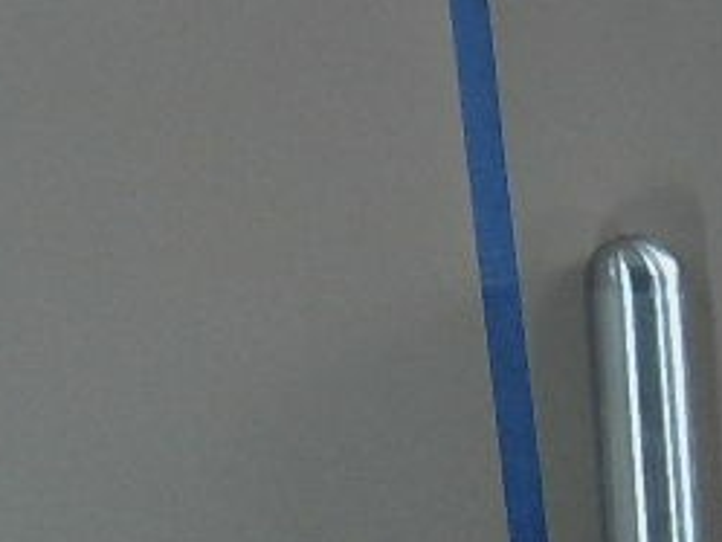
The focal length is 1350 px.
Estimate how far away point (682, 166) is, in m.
0.340
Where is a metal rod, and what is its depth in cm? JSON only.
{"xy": [639, 308], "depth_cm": 32.7}
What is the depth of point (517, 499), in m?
0.339
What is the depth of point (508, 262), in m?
0.338
